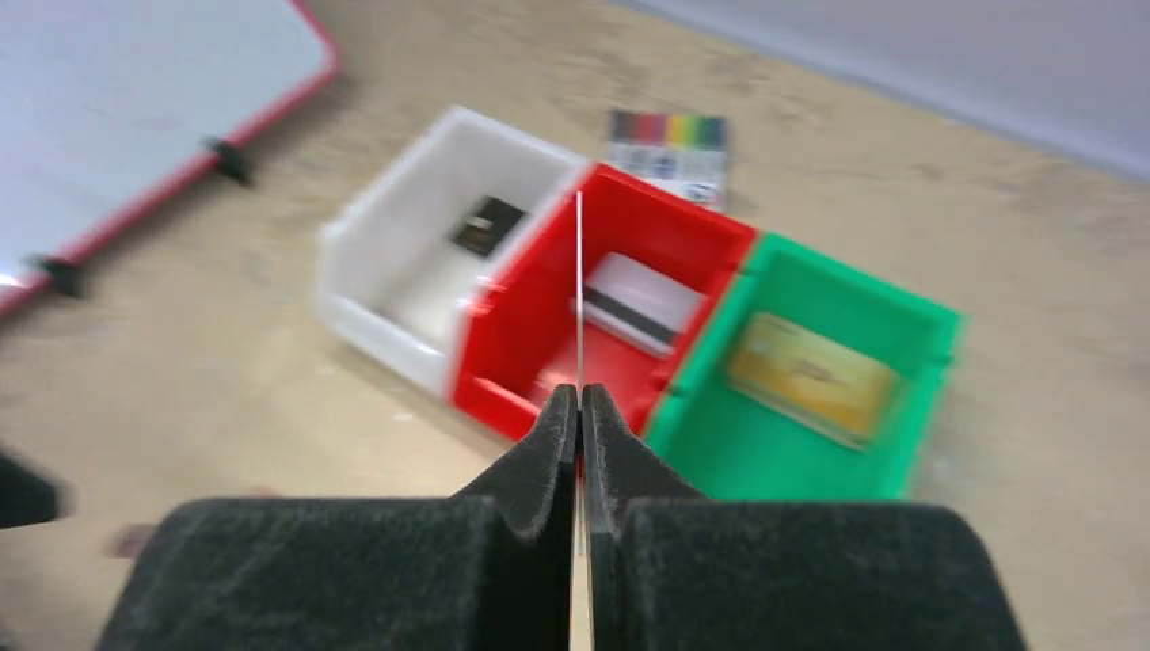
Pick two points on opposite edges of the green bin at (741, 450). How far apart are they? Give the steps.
Actual size ≈ 12.2 cm
Edge pixels: (695, 344), (922, 443)
Size in pixels = √((922 − 695)² + (443 − 344)²) = 248 px
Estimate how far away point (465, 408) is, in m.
0.357
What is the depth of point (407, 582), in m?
0.031
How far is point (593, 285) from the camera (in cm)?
42.0
